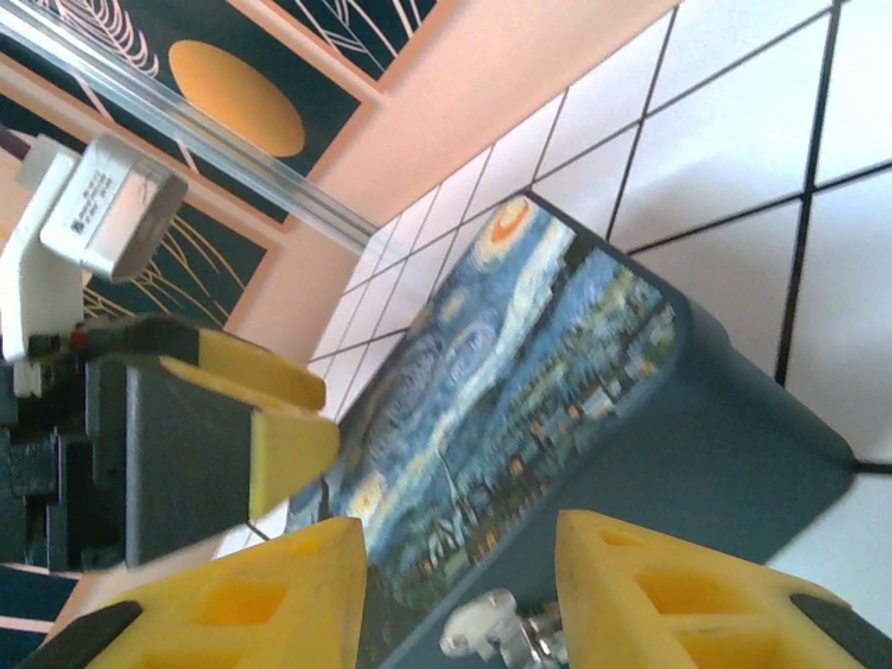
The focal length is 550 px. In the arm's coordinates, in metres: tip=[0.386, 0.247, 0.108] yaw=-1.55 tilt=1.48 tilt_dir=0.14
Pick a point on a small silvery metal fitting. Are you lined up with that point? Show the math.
Small silvery metal fitting: pixel (491, 630)
Spot straight below the gripper: below the image
Error right in the image ≈ -0.033 m
Error up in the image ≈ 0.010 m
Image right, in the arm's axes = (cos(yaw), sin(yaw)) = (cos(-1.55), sin(-1.55)) = (0.021, -1.000)
Image up, in the arm's axes = (-sin(yaw), cos(yaw)) = (1.000, 0.021)
Move = error right × image right + error up × image up = -0.033 × (0.021, -1.000) + 0.010 × (1.000, 0.021) = (0.009, 0.033) m
Target = tip + move = (0.386, 0.247) + (0.009, 0.033) = (0.395, 0.280) m
Distance to move = √(0.009² + 0.033²) = 0.034 m
Lined up (within 0.02 m)? 0.034 ≥ 0.02, so no
